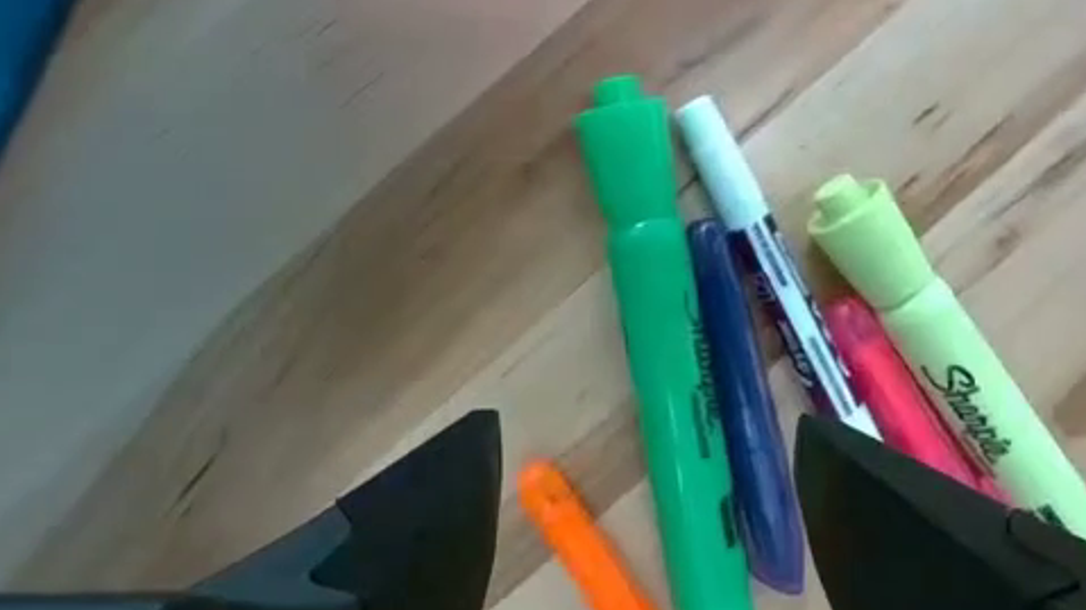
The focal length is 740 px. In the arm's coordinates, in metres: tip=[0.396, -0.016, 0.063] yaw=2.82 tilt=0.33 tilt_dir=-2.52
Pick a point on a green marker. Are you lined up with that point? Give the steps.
Green marker: pixel (663, 384)
Where the gripper would land: (590, 388)
Gap right in the image ≈ 0.013 m
Gap up in the image ≈ 0.003 m
Image right, in the arm's axes = (cos(yaw), sin(yaw)) = (cos(2.82), sin(2.82)) = (-0.949, 0.316)
Image up, in the arm's axes = (-sin(yaw), cos(yaw)) = (-0.316, -0.949)
Move = gap right × image right + gap up × image up = 0.013 × (-0.949, 0.316) + 0.003 × (-0.316, -0.949) = (-0.013, 0.001) m
Target = tip + move = (0.396, -0.016) + (-0.013, 0.001) = (0.383, -0.015) m
Length of the move = √((-0.013)² + 0.001²) = 0.013 m
Lined up (within 0.02 m)? 0.013 < 0.02, so yes
